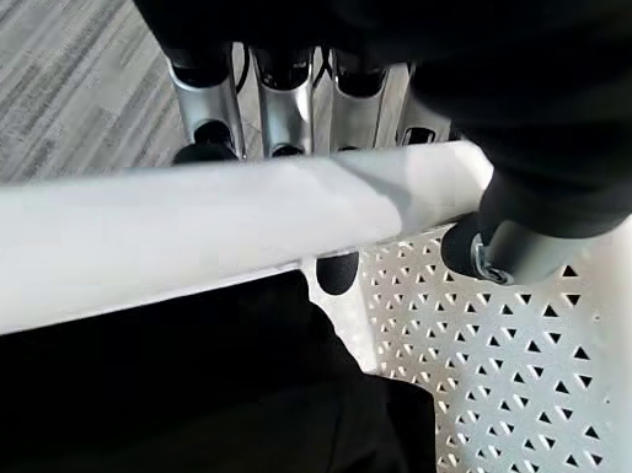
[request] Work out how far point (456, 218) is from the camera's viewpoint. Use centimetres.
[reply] 12 centimetres
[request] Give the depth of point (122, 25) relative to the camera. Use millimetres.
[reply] 707 millimetres
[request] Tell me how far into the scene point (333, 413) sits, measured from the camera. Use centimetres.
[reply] 14 centimetres
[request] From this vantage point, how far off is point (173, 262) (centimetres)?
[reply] 9 centimetres
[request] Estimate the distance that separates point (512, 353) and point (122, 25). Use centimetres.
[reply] 80 centimetres
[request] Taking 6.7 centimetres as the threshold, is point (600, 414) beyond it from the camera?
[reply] yep
